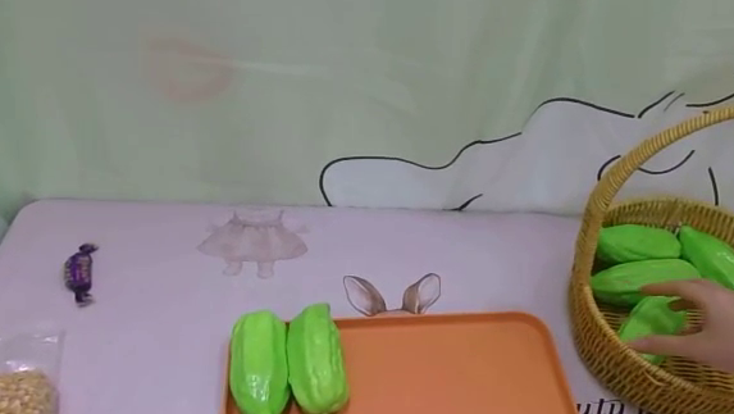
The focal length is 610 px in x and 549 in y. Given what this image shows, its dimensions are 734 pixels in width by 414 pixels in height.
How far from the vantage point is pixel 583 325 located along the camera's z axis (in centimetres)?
53.4

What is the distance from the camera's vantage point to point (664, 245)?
61.0 centimetres

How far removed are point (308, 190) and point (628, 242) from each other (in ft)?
1.16

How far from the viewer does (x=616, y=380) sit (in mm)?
509

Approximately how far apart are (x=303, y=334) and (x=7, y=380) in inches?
8.97

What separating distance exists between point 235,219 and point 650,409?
1.586 feet

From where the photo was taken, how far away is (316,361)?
1.637 feet

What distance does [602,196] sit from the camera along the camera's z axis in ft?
1.57

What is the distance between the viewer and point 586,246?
518 mm

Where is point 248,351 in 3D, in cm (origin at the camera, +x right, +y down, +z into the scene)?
(-9.9, 13.3, 50.7)

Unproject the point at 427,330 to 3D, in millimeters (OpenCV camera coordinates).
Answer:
(57, 131, 576)

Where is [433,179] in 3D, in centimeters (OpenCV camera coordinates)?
(7.5, -3.4, 69.7)

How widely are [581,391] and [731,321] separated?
164 millimetres

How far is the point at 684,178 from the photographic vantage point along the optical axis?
2.297 feet

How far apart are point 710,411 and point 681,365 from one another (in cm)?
7.4

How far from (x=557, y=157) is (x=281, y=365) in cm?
39.2

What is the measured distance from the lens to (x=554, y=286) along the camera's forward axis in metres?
0.64

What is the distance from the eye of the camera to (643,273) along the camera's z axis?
58.1 cm
